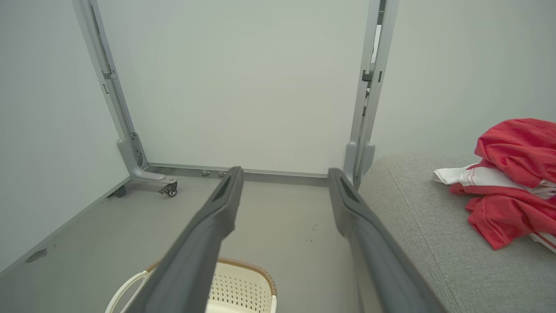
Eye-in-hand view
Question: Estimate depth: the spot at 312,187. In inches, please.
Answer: 37.7 inches

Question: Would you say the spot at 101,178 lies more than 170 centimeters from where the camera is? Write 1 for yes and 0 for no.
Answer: 0

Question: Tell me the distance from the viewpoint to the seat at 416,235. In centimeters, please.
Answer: 31.7 centimeters

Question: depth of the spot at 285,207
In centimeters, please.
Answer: 84.7 centimeters

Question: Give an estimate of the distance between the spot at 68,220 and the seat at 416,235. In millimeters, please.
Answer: 970 millimeters

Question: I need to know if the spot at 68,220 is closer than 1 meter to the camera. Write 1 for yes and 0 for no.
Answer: 1

